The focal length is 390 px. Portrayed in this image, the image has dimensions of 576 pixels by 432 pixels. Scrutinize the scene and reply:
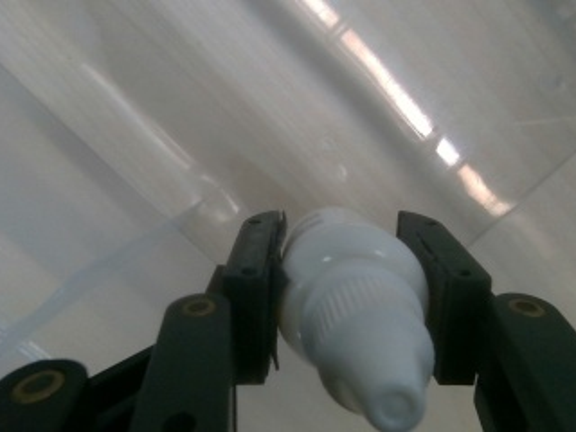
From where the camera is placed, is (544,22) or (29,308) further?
(29,308)

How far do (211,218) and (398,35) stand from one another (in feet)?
0.34

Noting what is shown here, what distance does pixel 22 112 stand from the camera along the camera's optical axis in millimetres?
155

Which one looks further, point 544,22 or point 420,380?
point 544,22

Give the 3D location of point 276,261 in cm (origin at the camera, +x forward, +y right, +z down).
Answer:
(8.8, -0.3, 1.0)

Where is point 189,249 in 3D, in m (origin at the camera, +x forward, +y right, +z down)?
(0.167, -0.041, 0.014)

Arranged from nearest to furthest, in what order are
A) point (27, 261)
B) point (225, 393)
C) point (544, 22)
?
point (225, 393) → point (544, 22) → point (27, 261)

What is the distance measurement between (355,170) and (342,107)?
0.03 m

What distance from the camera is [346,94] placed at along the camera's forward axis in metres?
0.15

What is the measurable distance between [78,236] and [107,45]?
0.255 ft

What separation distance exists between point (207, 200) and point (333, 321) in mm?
107

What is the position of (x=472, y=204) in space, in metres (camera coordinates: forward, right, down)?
(0.160, 0.077, -0.005)

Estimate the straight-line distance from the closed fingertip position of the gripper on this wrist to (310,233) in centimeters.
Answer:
2.4

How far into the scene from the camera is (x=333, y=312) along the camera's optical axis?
2.67 inches

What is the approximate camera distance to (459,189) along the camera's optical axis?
0.16 meters

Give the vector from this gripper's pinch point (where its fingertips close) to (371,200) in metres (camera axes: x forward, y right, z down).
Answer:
(0.049, 0.022, -0.015)

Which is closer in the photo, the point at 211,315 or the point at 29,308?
the point at 211,315

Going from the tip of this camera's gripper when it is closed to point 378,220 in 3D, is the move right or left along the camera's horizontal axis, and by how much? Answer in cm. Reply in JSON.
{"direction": "right", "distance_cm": 2.5}

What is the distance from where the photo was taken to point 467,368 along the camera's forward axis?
0.247 ft

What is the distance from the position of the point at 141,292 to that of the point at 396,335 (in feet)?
0.45

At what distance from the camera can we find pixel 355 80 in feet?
0.49

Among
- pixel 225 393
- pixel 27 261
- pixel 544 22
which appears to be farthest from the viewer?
pixel 27 261

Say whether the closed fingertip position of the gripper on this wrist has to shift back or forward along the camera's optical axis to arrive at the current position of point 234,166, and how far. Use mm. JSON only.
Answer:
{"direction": "forward", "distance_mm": 47}

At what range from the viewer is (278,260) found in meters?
0.09

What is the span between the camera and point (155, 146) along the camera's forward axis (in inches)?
6.19

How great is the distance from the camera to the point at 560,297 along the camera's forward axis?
170 millimetres

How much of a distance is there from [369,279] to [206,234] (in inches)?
4.18
